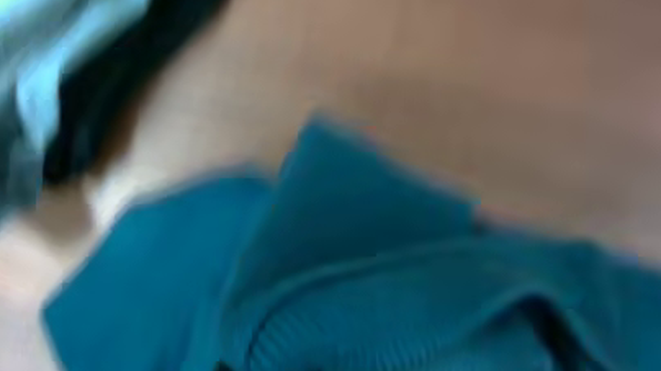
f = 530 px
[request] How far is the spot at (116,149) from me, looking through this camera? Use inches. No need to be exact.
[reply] 12 in
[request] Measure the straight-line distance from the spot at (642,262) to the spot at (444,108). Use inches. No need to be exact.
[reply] 6 in
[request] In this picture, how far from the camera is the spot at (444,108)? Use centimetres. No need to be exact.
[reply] 32 cm
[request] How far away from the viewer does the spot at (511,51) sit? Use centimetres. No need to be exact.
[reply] 33 cm
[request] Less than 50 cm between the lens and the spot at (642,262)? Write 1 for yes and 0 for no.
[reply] 1
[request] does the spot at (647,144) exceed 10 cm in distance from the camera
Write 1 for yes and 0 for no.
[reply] 1
